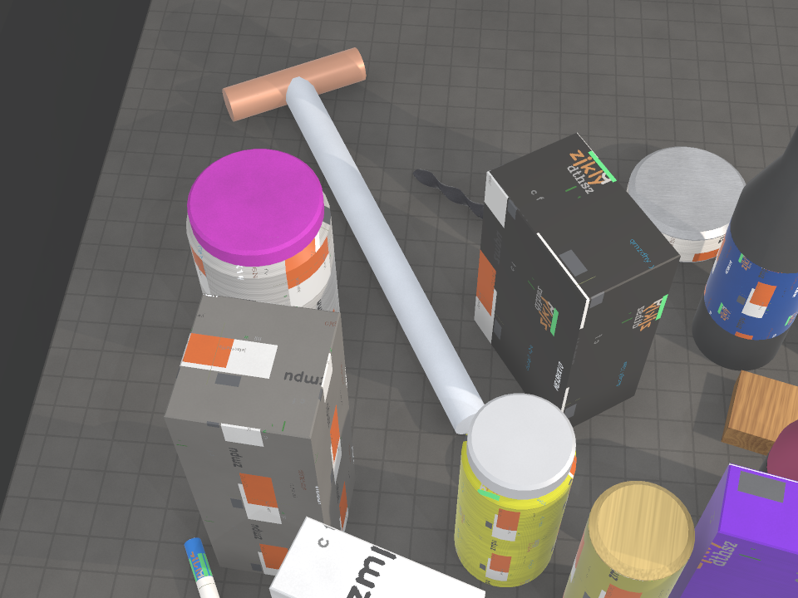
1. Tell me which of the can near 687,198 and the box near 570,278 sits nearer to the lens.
It's the box.
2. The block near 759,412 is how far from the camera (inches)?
Its depth is about 29.3 inches.
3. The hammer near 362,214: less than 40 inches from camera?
Yes.
